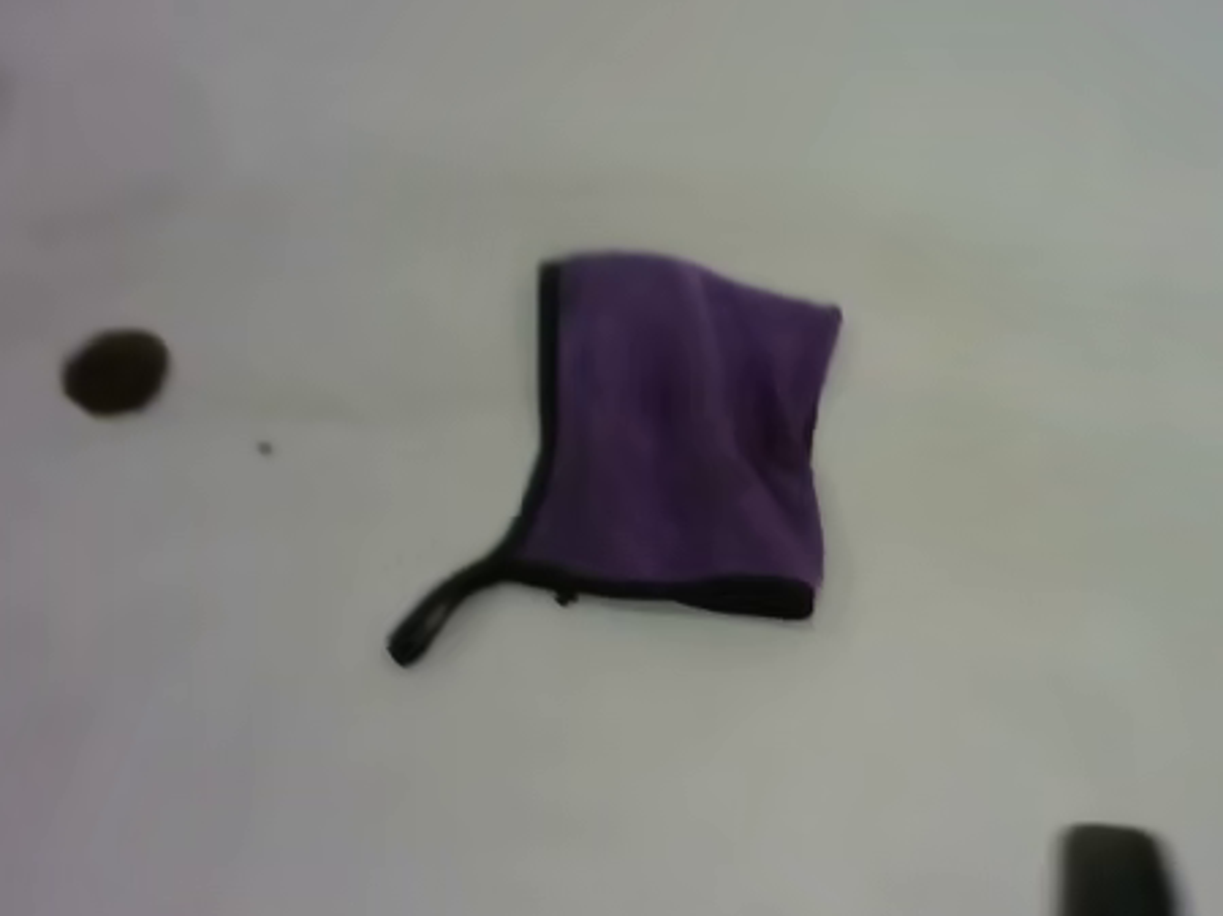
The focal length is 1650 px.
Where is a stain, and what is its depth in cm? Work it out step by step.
Location: (118, 373)
Edge pixels: (63, 372), (167, 372)
Span in pixels = 167 - 63 = 104 px
Physical span ≈ 3.5 cm
Depth = focal length * physical span / span in pixels = 1650 * 3.5 / 104 = 55.5 cm
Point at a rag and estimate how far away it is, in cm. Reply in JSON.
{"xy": [675, 433], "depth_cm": 57.3}
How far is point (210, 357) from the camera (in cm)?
58.4
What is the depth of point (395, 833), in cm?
51.1
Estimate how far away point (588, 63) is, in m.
0.659
